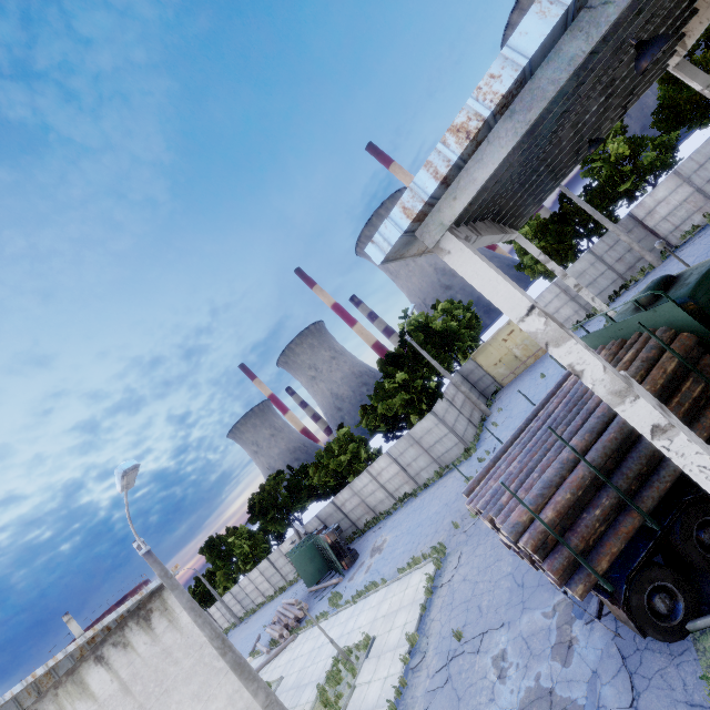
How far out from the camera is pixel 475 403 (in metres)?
27.8

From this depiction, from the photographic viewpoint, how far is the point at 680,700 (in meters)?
5.81

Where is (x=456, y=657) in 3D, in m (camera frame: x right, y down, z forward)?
(3.02, 8.99, 10.55)

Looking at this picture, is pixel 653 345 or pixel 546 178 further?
pixel 546 178

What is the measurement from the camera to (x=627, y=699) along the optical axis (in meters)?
6.36

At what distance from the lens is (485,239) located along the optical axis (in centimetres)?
705

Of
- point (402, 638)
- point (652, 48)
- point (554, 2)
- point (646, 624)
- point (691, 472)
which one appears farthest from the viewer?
point (402, 638)

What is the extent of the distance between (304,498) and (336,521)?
796 cm

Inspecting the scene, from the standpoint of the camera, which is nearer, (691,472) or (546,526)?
(691,472)

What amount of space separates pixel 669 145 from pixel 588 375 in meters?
30.5

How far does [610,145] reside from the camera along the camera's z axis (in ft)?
82.1

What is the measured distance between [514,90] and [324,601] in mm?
29103

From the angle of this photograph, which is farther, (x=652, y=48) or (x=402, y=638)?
(x=402, y=638)

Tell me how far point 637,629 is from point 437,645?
739 cm

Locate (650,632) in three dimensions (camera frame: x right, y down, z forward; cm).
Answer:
(533, 501, 639)

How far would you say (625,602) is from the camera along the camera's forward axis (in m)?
6.45

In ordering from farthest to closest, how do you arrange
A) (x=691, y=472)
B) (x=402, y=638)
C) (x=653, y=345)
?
(x=402, y=638)
(x=653, y=345)
(x=691, y=472)

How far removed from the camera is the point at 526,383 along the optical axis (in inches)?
1044

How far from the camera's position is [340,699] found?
13695mm

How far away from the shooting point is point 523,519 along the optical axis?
21.9 ft

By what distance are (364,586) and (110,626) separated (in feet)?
39.4

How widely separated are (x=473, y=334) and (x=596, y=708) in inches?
1397

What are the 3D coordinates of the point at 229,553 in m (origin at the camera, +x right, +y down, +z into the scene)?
(-17.11, 26.91, 48.25)
